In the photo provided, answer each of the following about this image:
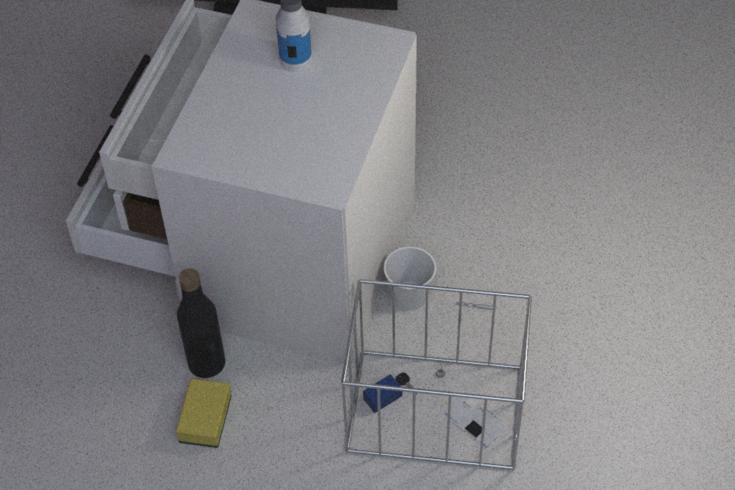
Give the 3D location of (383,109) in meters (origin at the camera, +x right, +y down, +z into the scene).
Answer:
(0.024, -0.195, 1.995)

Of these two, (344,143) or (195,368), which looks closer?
(344,143)

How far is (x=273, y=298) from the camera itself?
2.107m

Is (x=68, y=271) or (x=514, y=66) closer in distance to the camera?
(x=68, y=271)

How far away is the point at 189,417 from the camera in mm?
2097

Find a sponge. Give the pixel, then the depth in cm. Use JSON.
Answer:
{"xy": [204, 413], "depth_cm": 210.2}

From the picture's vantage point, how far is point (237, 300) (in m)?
2.144

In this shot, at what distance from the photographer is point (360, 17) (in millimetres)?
2675

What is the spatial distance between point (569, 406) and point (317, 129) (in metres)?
0.589

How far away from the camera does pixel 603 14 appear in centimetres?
266.7

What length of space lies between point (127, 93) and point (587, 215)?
811 millimetres

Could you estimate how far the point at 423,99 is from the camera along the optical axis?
8.336 feet

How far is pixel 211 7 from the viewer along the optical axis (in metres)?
2.702

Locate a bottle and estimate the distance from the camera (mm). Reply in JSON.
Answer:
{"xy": [293, 36], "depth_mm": 1988}

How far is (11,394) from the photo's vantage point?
2170 millimetres

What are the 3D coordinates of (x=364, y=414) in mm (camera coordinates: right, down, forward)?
(-5, 262, 2136)

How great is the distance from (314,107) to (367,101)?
3.04 inches

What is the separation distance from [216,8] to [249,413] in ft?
2.986

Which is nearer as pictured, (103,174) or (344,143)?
(344,143)
